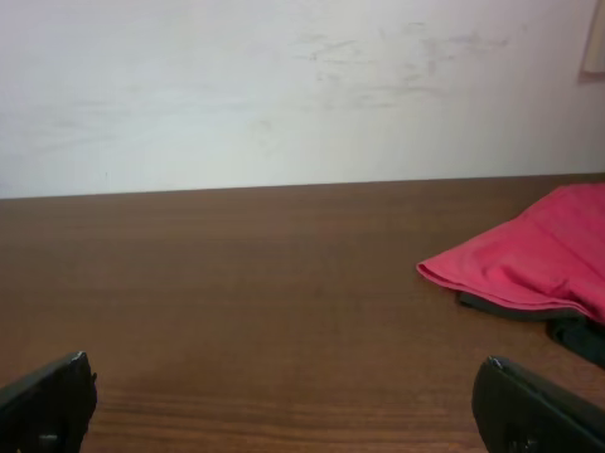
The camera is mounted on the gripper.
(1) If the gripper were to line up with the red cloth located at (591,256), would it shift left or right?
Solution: Should be right.
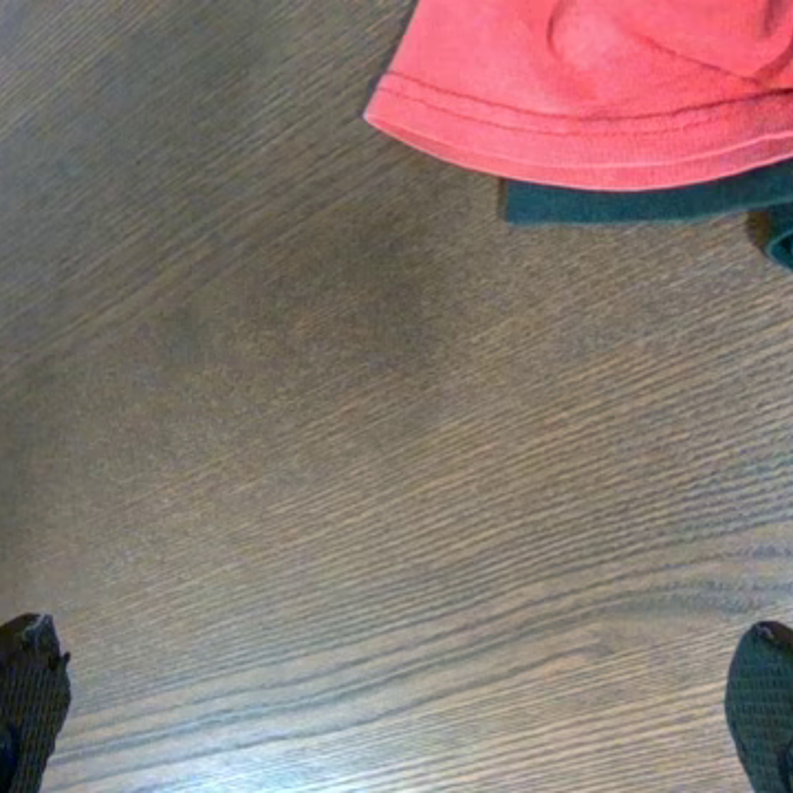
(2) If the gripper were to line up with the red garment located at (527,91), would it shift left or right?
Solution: Should be right.
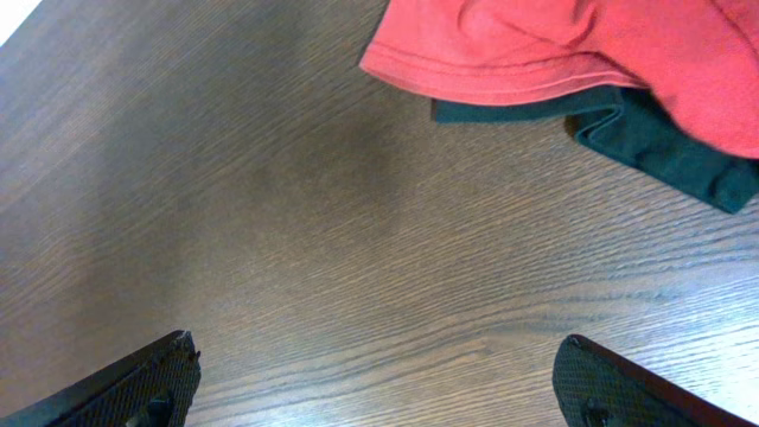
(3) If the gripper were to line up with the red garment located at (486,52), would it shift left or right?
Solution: Should be right.
